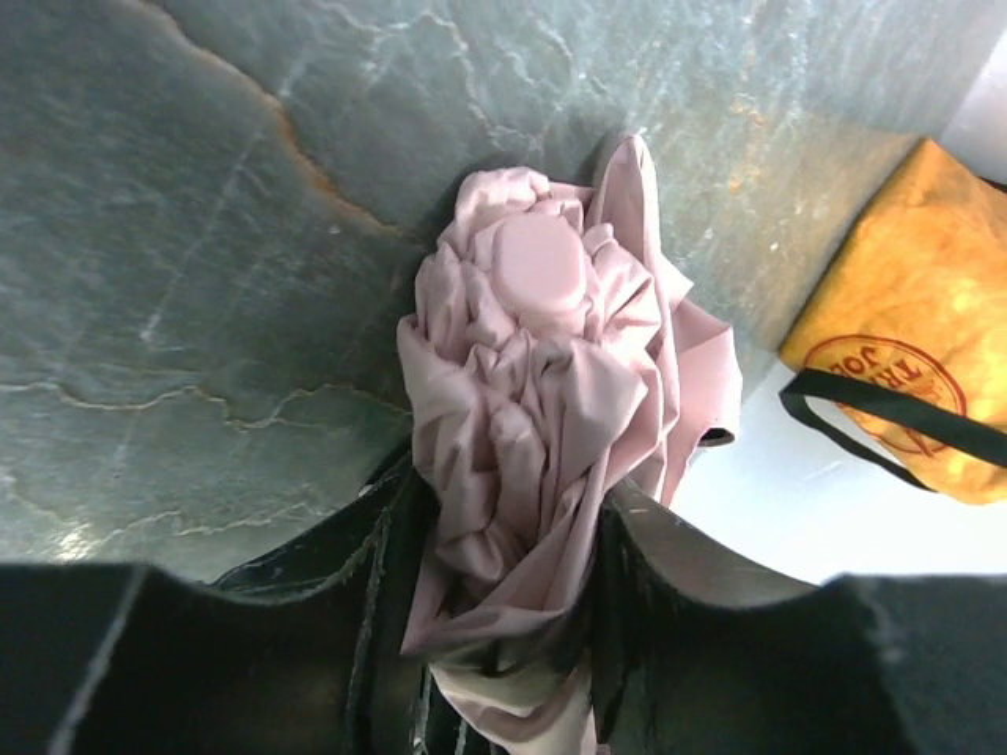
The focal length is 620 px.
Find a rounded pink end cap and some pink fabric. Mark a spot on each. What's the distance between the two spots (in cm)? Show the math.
Rounded pink end cap: pixel (540, 279), depth ≈ 10.9 cm
Pink fabric: pixel (540, 409), depth ≈ 10.6 cm
Difference across the image ≈ 2.3 cm
Depth difference = 10.9 − 10.6 = 0.3 cm
Total distance = √(difference across the image² + depth difference²) = √(2.3² + 0.3²) = 2.3 cm
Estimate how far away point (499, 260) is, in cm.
11.0
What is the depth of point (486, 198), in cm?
11.4
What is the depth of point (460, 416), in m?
0.104
